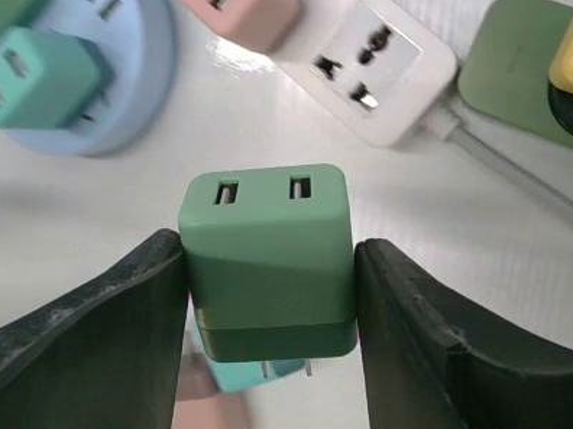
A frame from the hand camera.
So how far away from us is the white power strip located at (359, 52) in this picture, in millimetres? 219 millimetres
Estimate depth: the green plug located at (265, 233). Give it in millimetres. 125 millimetres
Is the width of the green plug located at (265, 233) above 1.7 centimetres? Yes
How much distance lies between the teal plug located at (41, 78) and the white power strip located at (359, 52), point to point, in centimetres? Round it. 13 centimetres
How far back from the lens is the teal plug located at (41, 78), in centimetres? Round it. 22 centimetres
